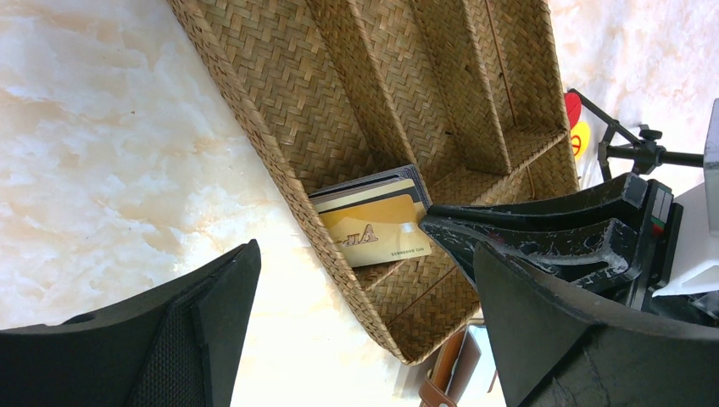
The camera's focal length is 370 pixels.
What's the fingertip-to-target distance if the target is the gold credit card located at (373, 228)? approx 115 mm
